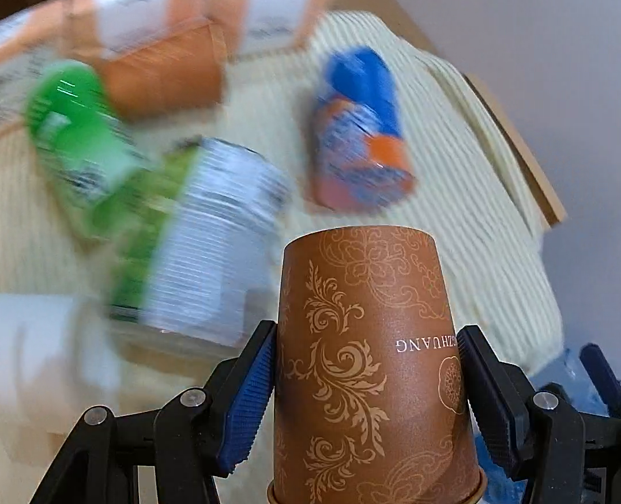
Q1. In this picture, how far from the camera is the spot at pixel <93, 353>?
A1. 18.6 centimeters, roughly.

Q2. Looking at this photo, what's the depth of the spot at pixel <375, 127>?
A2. Approximately 22.3 centimeters.

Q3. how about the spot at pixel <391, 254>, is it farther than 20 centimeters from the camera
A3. No

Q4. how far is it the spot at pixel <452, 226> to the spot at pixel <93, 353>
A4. Somewhere around 29.2 centimeters.

